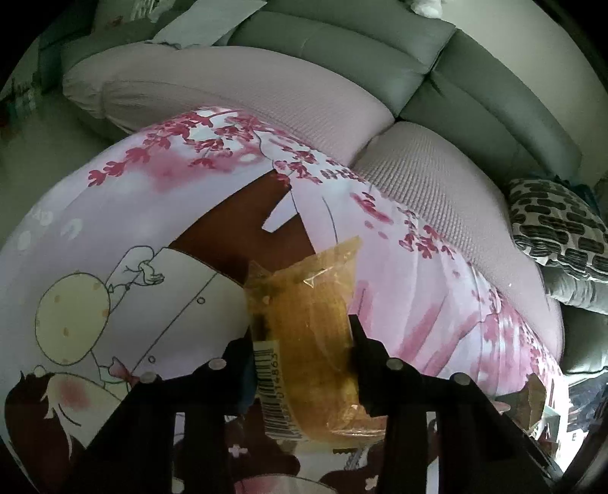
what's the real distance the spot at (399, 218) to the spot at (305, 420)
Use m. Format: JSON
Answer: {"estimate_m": 0.22}
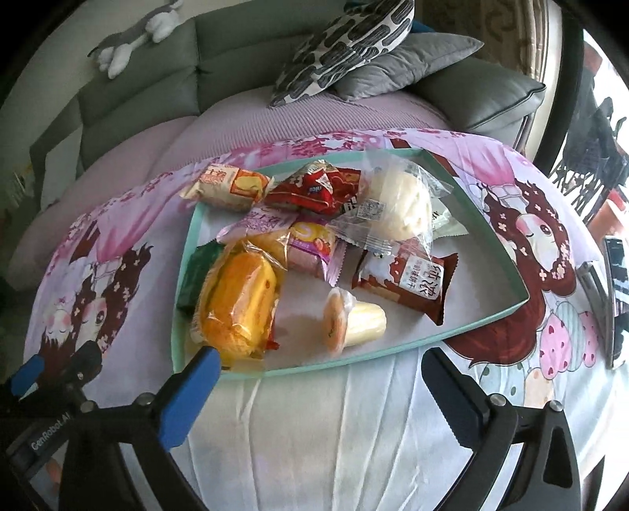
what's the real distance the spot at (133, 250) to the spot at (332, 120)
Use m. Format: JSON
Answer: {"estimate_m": 0.42}
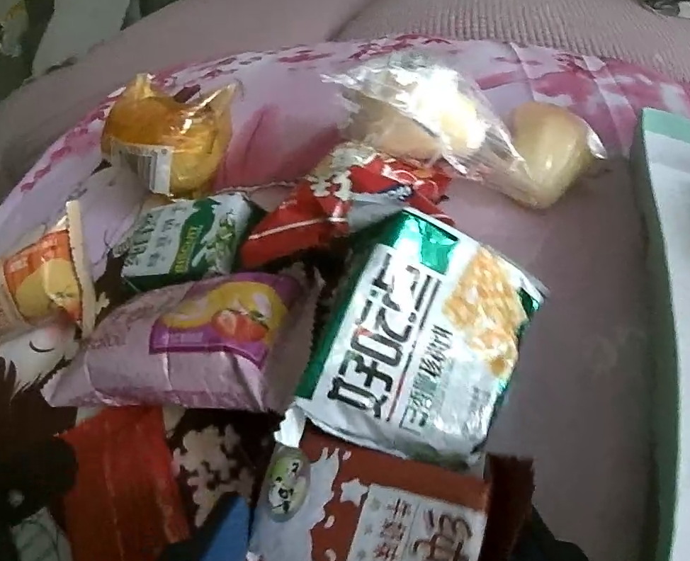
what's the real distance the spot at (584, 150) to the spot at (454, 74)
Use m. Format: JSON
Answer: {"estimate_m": 0.06}
